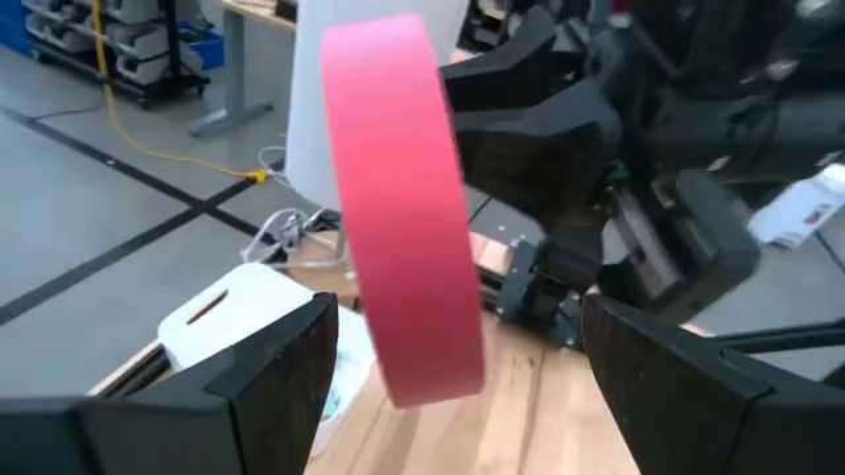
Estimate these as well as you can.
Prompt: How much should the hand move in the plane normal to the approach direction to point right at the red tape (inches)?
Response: 0.6 left and 1.5 up

